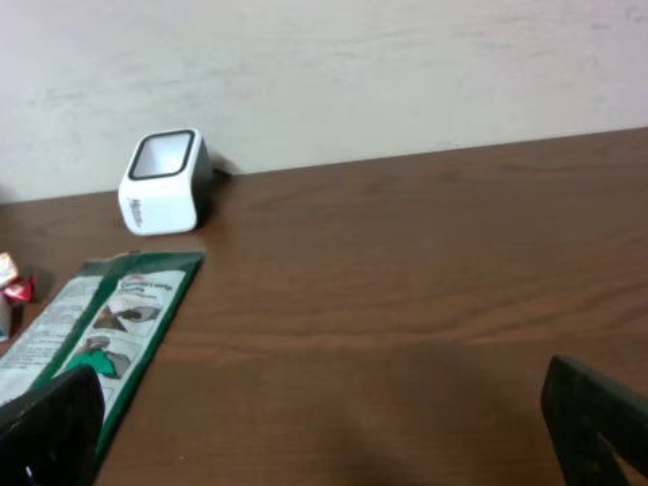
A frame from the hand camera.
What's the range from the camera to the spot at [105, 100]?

58.0cm

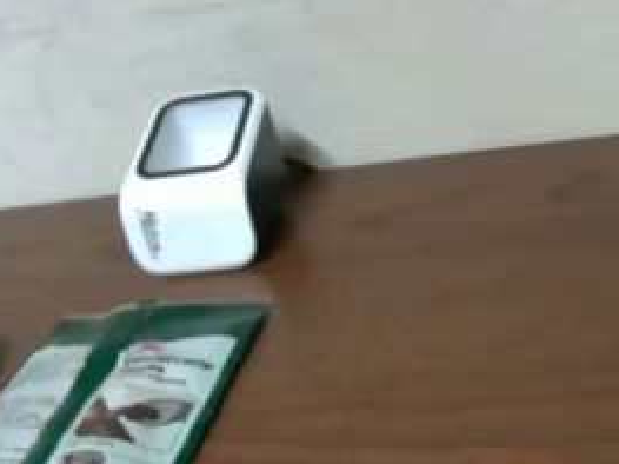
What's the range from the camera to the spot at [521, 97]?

57.6cm

